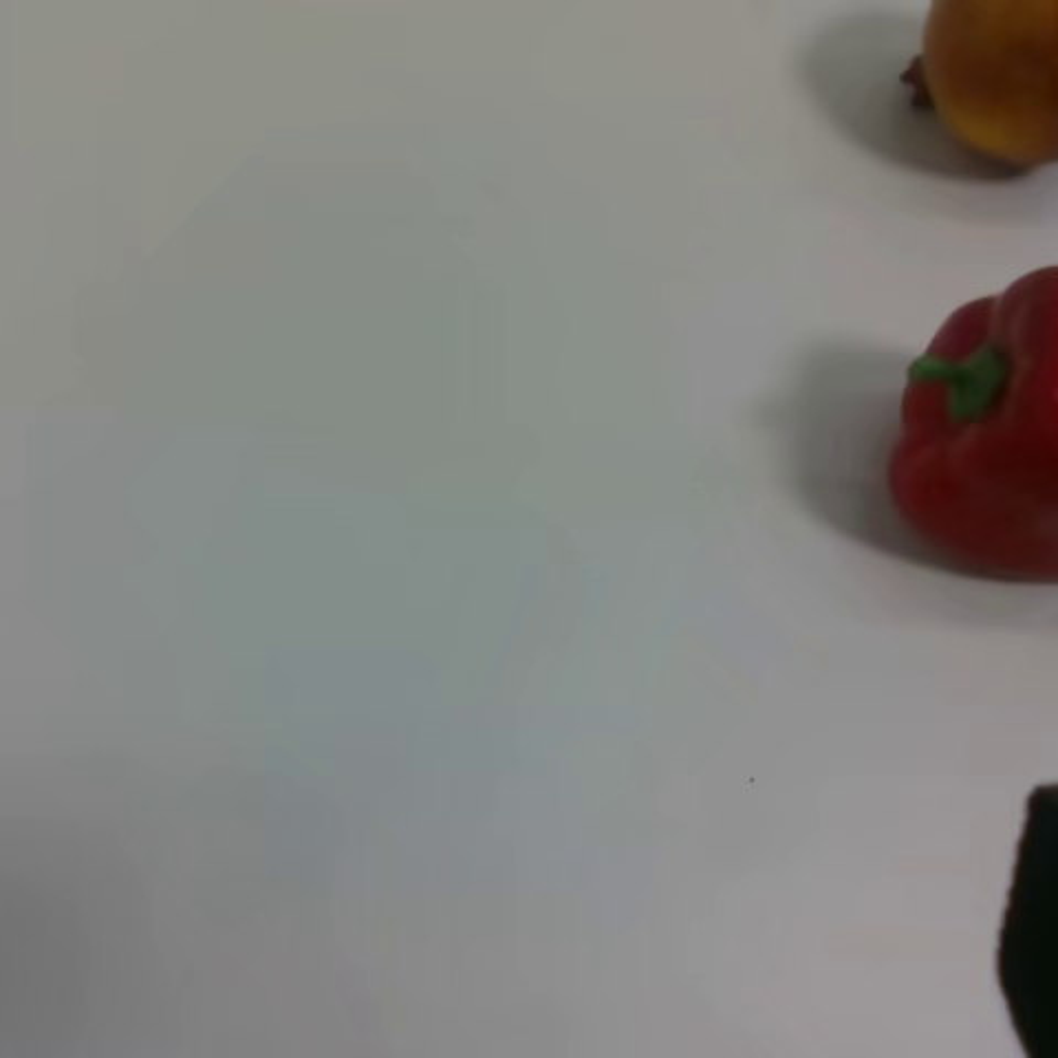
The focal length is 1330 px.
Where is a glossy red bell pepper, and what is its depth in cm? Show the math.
Pixel: (1001, 463)
Endpoints: (999, 298), (999, 571)
Size in the image = 571 − 298 = 273 px
Physical size ≈ 6.8 cm
Distance from the camera = focal length × physical size ÷ size in the image = 1330 × 6.8 ÷ 273 = 33.1 cm
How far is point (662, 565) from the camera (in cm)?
35.2
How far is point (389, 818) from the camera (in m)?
0.316
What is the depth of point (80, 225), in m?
0.393
